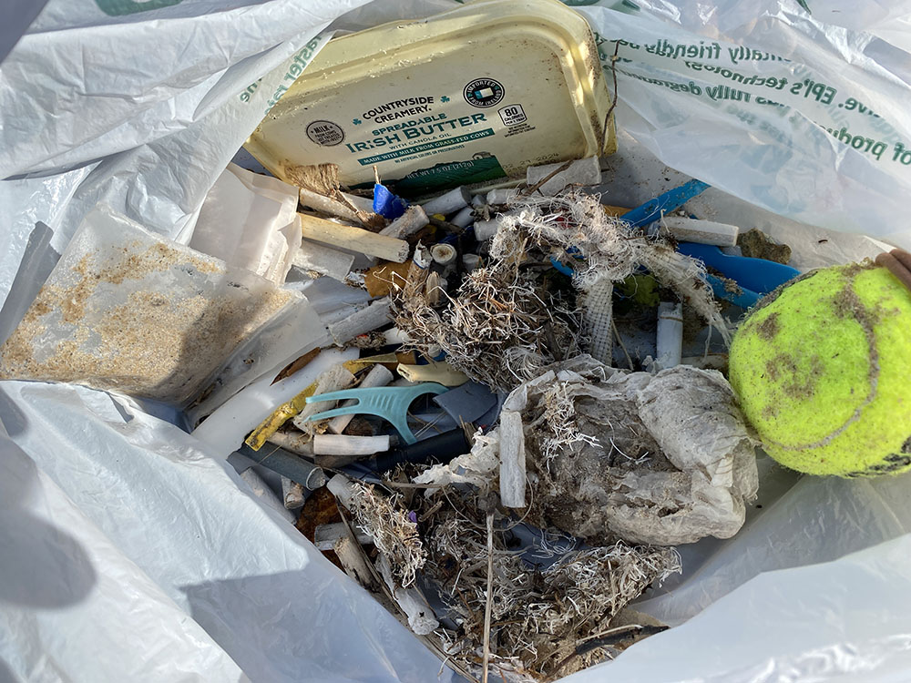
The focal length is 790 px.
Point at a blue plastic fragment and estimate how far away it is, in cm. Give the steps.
Pixel: (649, 212)
Edge pixels: (554, 267), (707, 183)
Span in pixels = sqrt((707 - 554)^2 + (267 - 183)^2) = 175 px
True span ≈ 6.2 cm
Distance from the camera = focal length * true span / span in pixels = 790 * 6.2 / 175 = 28.0 cm
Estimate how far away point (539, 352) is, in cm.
26.4
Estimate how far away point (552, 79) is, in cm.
25.5
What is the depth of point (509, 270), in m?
0.260
